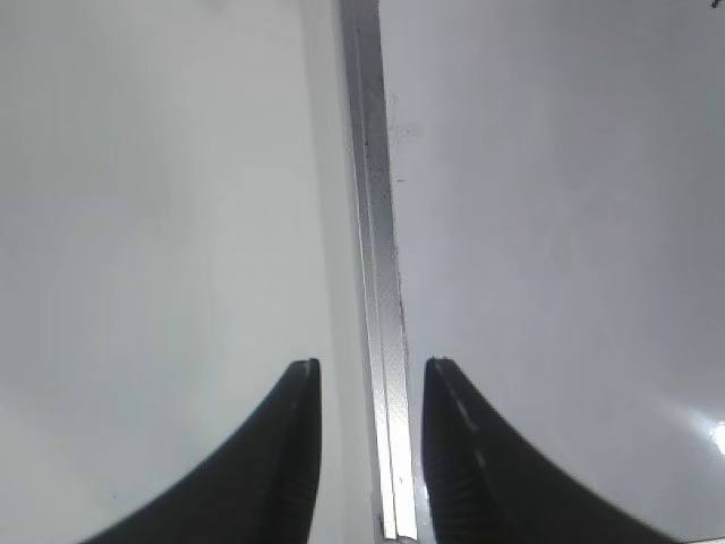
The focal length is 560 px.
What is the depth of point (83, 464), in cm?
32.4
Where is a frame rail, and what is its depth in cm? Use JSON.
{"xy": [380, 285], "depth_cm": 31.7}
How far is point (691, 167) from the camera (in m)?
0.317
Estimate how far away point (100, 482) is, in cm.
32.7
